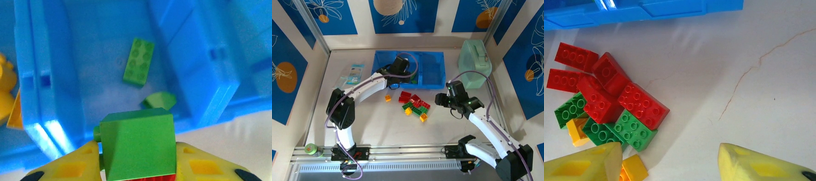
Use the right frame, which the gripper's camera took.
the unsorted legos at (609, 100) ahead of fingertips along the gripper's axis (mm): 124
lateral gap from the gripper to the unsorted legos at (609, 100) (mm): 76 to the left
